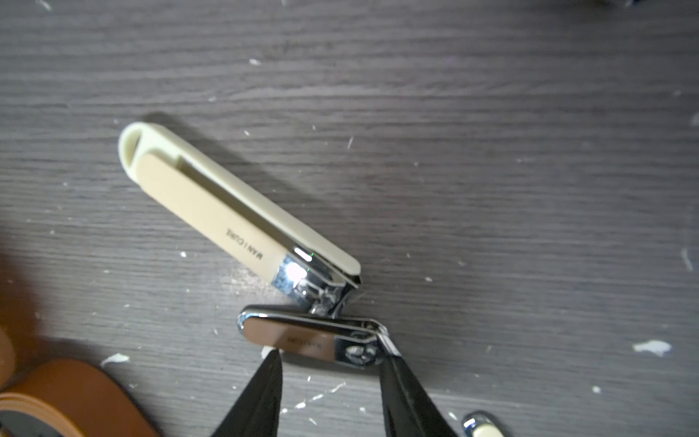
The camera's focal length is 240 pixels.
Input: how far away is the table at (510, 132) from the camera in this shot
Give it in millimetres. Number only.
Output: 71
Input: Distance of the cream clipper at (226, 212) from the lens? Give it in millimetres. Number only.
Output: 74
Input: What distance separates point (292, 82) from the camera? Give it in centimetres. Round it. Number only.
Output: 7
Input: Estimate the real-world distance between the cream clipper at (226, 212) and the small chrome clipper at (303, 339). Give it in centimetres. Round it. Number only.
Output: 5
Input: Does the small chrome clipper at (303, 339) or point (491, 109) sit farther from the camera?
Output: small chrome clipper at (303, 339)
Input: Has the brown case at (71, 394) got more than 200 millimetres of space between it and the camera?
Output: No.
